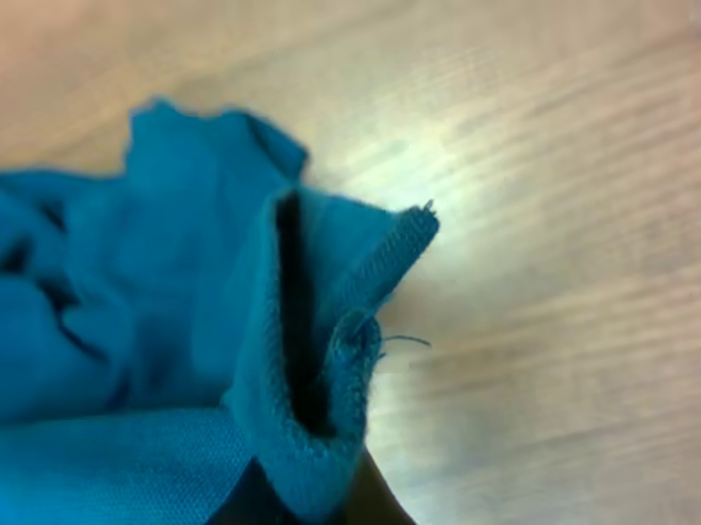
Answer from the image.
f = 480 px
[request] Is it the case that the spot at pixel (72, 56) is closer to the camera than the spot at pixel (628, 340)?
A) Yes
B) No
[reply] B
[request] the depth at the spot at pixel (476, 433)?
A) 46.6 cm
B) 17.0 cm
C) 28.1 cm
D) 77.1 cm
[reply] C
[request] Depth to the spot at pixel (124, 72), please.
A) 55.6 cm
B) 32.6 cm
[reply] B
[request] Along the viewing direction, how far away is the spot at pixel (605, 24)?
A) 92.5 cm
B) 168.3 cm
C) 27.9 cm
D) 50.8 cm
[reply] C
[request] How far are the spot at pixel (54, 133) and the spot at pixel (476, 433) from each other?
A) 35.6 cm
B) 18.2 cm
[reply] A
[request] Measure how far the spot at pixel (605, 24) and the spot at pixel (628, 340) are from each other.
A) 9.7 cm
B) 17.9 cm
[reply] B
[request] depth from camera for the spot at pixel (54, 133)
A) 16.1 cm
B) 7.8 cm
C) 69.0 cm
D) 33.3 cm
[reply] D
